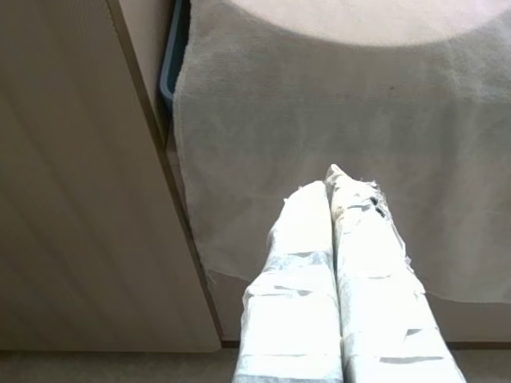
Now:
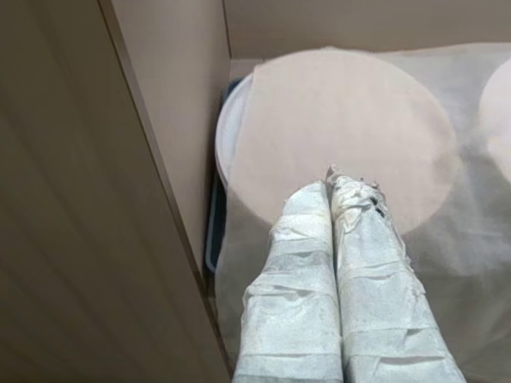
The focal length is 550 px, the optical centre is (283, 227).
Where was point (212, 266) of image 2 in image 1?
[169, 92]
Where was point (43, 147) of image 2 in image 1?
out of view
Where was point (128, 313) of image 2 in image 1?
[48, 178]
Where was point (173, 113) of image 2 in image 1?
out of view
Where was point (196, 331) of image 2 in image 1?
[152, 217]
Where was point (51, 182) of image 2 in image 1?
out of view
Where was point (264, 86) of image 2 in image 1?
out of view
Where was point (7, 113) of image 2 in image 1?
out of view
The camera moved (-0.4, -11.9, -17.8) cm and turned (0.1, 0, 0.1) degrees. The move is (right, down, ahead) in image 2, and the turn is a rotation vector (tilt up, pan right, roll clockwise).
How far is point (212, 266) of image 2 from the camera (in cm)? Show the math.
In image 1: (169, 92)
Lens distortion: small
Corrected for the turn = (169, 92) rotated by (-0.1, 0, -0.1) degrees = (169, 93)
Shift in y = 93 − 266 = -173 px
Pixels from centre = 93 − 227 = -134 px
Depth = (focal length × move down − pixels from centre × move ahead) ÷ shift = (550 × (-11.9) − (-134) × (-17.8)) ÷ (-173) = (-6545 − 2385.2) ÷ (-173) = -8930.2 ÷ (-173) = 51.6 cm
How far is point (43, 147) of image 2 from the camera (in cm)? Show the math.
In image 1: out of view, so can't triangulate
Depth by eye ≈ 32.2 cm
